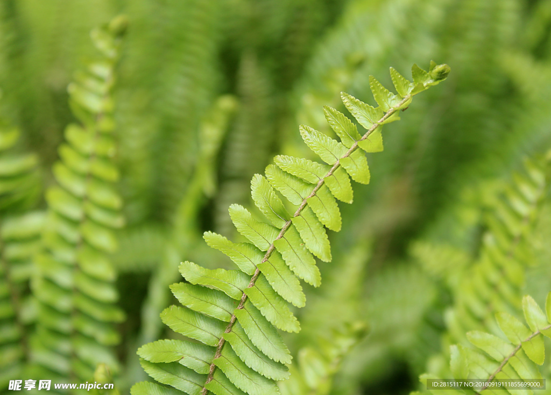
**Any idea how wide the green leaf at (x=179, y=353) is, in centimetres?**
It's about 0.9 centimetres across.

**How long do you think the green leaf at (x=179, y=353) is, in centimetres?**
Best guess, 3.1 centimetres.

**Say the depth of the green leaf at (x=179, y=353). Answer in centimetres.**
I'd estimate 23.1 centimetres.

